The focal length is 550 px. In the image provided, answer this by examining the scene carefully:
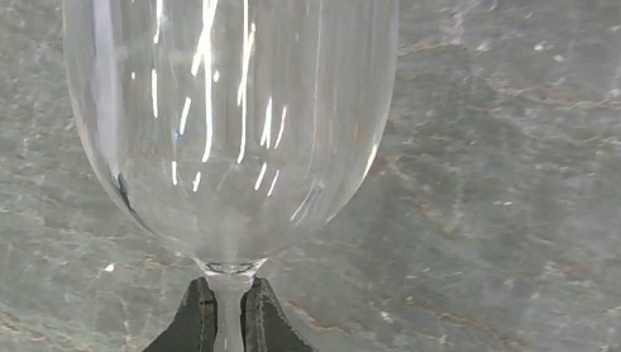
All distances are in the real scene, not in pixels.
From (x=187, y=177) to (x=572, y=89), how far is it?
0.236 metres

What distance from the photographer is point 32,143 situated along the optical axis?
0.319 meters

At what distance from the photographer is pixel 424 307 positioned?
262 mm

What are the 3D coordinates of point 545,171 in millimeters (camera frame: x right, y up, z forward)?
(110, 1, 275)

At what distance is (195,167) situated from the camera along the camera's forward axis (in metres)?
0.106

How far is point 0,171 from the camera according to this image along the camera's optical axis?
31.6cm

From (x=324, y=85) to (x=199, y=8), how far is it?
2.6cm

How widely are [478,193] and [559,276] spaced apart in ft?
0.169

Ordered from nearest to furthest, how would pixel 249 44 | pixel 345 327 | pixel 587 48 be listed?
pixel 249 44 < pixel 345 327 < pixel 587 48

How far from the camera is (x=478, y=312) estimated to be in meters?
0.259

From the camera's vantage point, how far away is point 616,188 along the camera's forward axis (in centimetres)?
26.8

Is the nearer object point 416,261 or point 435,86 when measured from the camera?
point 416,261

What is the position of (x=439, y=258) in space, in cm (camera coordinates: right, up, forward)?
(6.1, -4.0, 26.8)

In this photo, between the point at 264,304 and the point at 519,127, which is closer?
the point at 264,304

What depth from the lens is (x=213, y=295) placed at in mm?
123

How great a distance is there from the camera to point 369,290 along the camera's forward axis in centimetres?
26.7

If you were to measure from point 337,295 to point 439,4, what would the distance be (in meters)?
0.164

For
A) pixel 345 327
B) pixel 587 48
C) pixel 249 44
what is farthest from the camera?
pixel 587 48

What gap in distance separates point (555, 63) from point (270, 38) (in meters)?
0.232

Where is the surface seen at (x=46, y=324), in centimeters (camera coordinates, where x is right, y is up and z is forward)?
(-14.7, -8.2, 28.3)

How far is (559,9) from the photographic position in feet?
0.982

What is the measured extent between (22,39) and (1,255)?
0.143 meters

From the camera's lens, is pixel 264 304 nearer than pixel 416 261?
Yes
